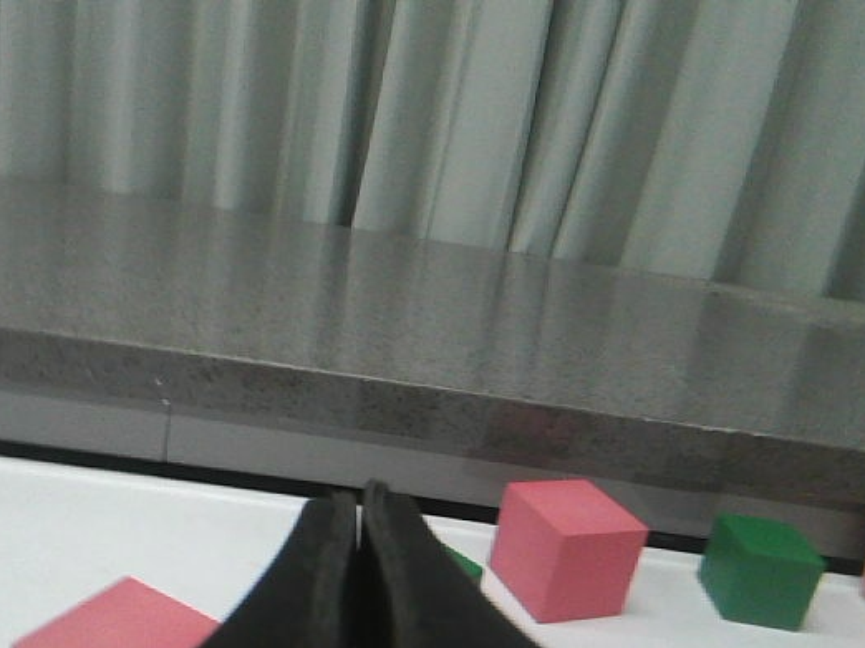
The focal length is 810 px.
- I need the pink cube seen at column 567, row 546 at the green cube seen at column 759, row 572. Do I move it left or right in the picture?
- Right.
- Can you confirm whether the pink cube seen at column 567, row 546 is narrower than 4 cm?
- No.
